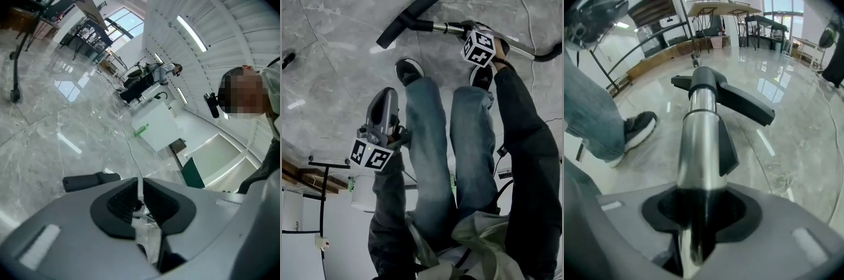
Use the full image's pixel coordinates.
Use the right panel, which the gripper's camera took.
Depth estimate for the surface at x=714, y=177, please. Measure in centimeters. I'd estimate 6.7 centimeters.
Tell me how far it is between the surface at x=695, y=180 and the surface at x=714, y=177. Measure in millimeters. Just about 16 millimeters.
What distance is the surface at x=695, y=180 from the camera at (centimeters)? Looks like 6.5 centimeters.
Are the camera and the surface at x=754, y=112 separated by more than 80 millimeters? Yes
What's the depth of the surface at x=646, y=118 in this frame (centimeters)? Approximately 22.2 centimeters.
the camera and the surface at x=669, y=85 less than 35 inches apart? Yes
